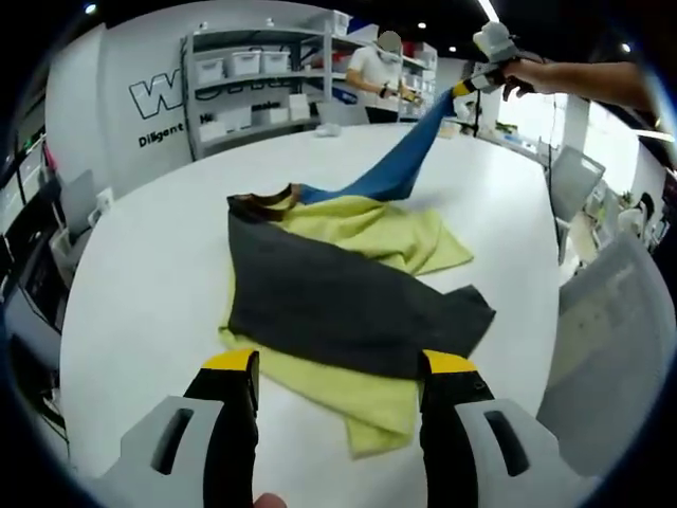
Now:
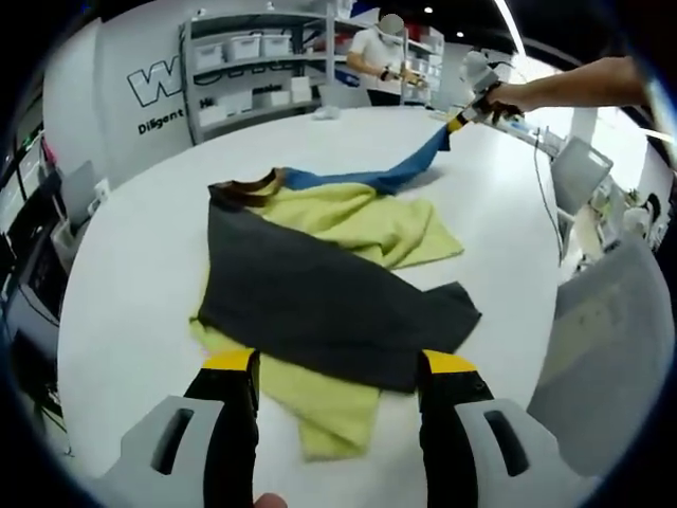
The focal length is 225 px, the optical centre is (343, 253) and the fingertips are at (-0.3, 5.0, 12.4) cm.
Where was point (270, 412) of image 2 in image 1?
[310, 412]
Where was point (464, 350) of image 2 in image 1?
[482, 346]
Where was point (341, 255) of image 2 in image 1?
[366, 264]
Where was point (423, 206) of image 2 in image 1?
[433, 218]
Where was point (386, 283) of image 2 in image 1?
[407, 287]
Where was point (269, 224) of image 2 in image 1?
[291, 236]
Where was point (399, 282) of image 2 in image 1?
[421, 285]
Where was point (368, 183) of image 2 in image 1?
[377, 197]
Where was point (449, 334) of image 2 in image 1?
[468, 331]
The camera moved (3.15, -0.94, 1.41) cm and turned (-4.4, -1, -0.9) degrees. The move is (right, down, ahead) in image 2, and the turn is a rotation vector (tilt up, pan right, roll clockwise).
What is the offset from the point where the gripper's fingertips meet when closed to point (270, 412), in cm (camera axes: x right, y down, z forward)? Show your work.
Same point in image 1: (310, 412)
Lens distortion: too large to triangulate
Estimated depth ≈ 13.5 cm
Right of the camera ≈ -5.6 cm
Down from the camera ≈ 12.2 cm
Offset = (right, down, depth) - fingertips = (-5.6, 12.2, 13.5) - (-0.3, 5.0, 12.4) = (-5.3, 7.2, 1.1) cm
Between the fingers? no
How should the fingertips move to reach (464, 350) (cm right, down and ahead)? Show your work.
Same point in image 1: (482, 346)
Lens distortion: too large to triangulate
Estimated depth ≈ 17.0 cm
Right of the camera ≈ 11.1 cm
Down from the camera ≈ 8.9 cm
Offset = (right, down, depth) - fingertips = (11.1, 8.9, 17.0) - (-0.3, 5.0, 12.4) = (11.4, 3.9, 4.6) cm
Between the fingers? no
